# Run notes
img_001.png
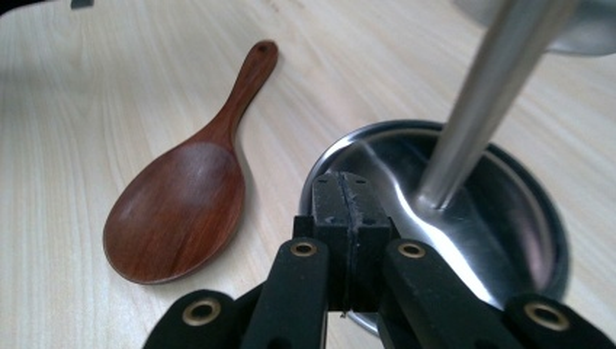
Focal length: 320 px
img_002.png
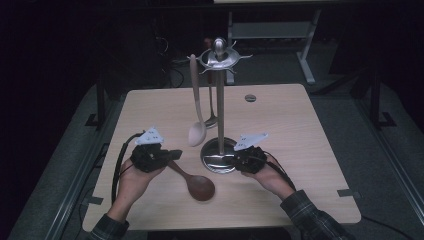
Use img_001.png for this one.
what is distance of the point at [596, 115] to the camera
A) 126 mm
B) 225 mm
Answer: B
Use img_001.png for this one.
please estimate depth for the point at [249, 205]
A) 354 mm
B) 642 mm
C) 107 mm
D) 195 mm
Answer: D
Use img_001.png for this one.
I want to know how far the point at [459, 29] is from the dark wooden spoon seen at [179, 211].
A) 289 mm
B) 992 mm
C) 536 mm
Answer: A
